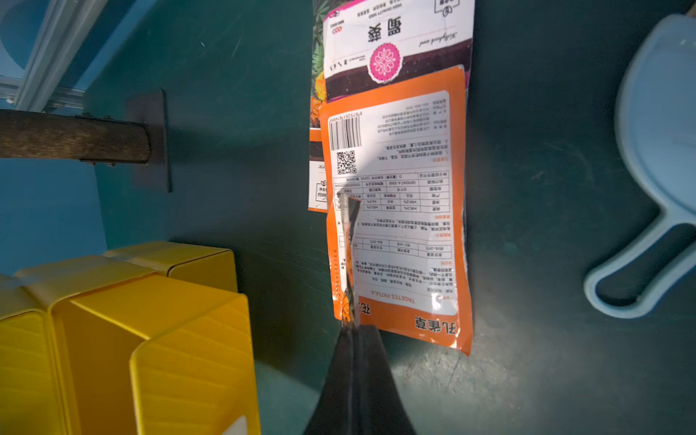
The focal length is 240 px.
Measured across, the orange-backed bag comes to 108 millimetres.
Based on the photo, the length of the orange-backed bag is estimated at 173 millimetres.
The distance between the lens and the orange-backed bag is 169 millimetres.
